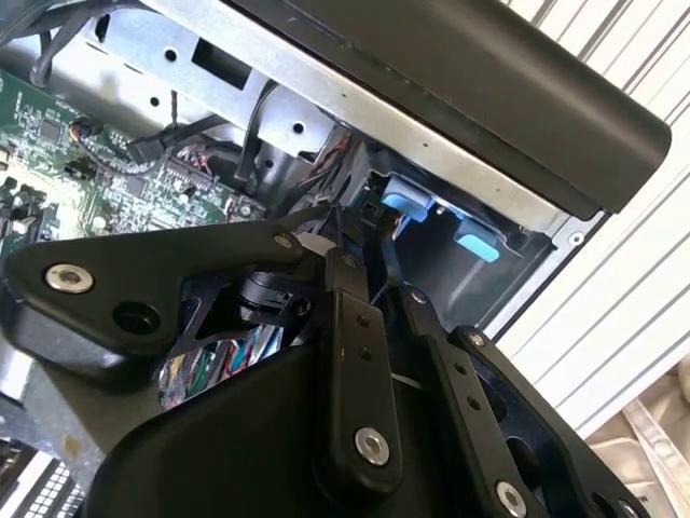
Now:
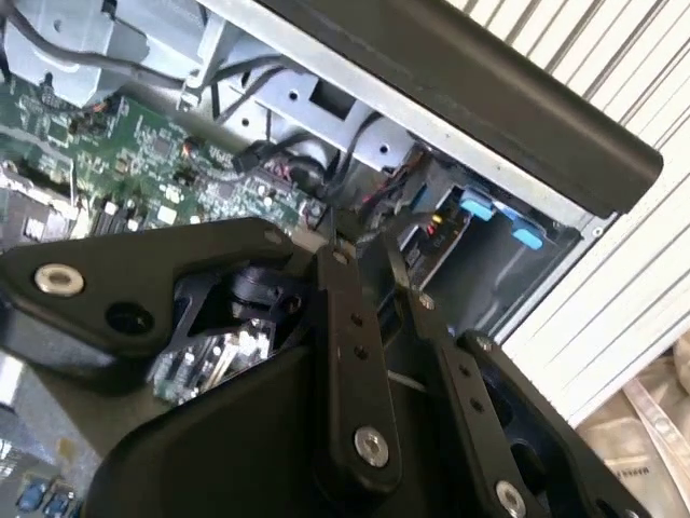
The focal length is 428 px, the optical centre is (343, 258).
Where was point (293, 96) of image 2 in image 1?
[171, 56]
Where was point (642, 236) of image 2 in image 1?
[640, 239]
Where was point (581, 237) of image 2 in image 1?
[553, 247]
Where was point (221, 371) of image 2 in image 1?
hidden
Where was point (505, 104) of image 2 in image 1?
[429, 44]
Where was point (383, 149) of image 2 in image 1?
[297, 128]
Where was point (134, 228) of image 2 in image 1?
[20, 231]
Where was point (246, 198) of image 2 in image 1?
[160, 194]
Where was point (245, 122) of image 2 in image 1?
[154, 102]
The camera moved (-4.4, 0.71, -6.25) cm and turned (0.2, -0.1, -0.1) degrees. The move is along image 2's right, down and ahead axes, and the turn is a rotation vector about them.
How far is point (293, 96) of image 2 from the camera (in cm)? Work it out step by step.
Same point in image 1: (171, 56)
Lens distortion: small
Without the rotation = (171, 56) rotated by (-0.2, 0.1, 0.1) degrees = (172, 58)
Shift in x = 172 - 293 = -121 px
Pixels from centre = 172 - 343 = -171 px
Depth = (focal length × move right - pixels from centre × move ahead) / shift = (428 × (-4.4) - (-171) × (-6.25)) / (-121) = (-1883.2 - 1068.75) / (-121) = -2951.95 / (-121) = 24.4 cm
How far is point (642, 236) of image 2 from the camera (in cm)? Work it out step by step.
Same point in image 1: (640, 239)
Lens distortion: small
Without the rotation = (640, 239) rotated by (-0.2, 0.1, 0.1) degrees = (641, 241)
Shift in y = 241 - 236 = 5 px, too small to triangulate
Estimated depth ≈ 38.6 cm
